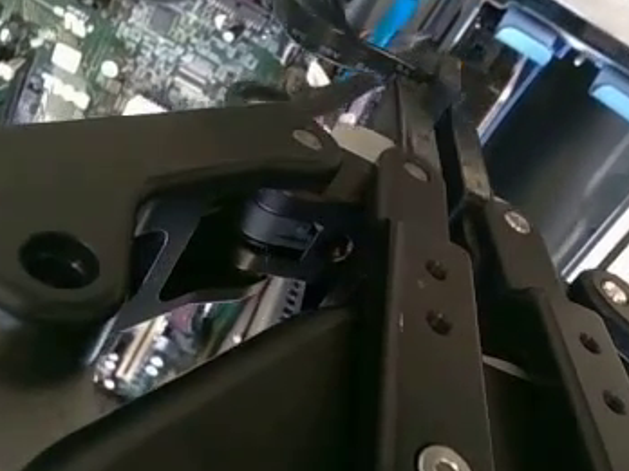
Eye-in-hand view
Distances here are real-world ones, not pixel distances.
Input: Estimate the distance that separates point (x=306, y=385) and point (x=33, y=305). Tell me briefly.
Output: distance from point (x=306, y=385) to point (x=33, y=305) is roughly 1.1 inches
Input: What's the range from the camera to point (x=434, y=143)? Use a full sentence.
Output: From the viewpoint of this photo, point (x=434, y=143) is 5.5 inches away.
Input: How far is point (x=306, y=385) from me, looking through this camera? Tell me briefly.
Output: Point (x=306, y=385) has a depth from the camera of 3.2 inches.
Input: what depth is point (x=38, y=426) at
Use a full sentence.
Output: From the viewpoint of this photo, point (x=38, y=426) is 2.8 inches away.
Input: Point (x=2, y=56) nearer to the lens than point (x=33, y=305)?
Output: no
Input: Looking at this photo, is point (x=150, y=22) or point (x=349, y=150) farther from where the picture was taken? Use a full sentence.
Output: In this photo, of point (x=150, y=22) and point (x=349, y=150), the more distant one is point (x=150, y=22).
